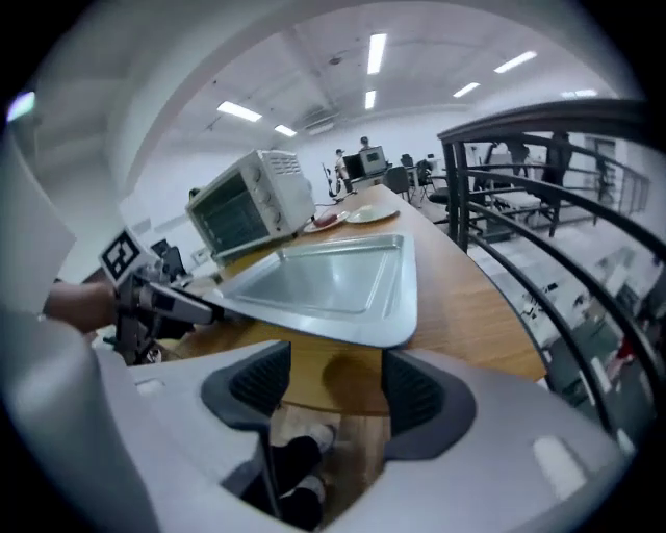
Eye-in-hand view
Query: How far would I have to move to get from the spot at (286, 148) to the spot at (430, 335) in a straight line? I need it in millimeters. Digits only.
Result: 6753
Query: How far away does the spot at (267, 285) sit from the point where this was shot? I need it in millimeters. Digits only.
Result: 264
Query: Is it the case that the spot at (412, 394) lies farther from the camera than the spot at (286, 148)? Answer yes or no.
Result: No
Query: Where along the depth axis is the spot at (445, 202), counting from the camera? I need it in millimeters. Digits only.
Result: 1359
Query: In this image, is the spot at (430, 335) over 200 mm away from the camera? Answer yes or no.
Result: No
